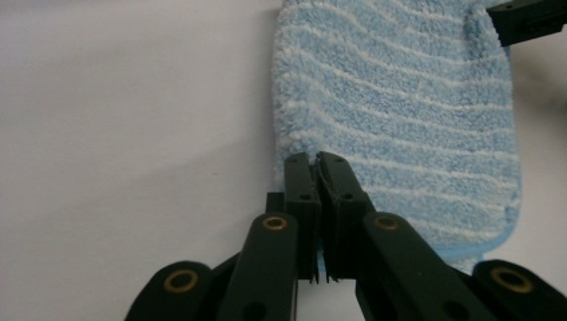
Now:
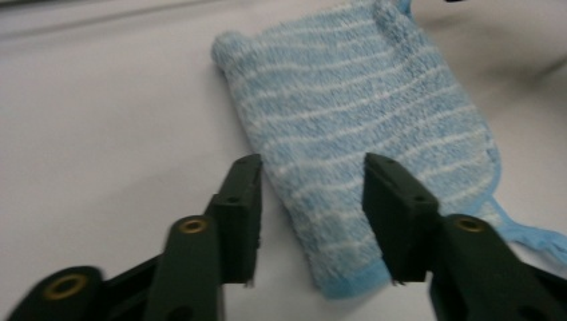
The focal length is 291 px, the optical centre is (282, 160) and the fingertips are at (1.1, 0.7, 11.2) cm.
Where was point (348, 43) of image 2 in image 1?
[417, 33]
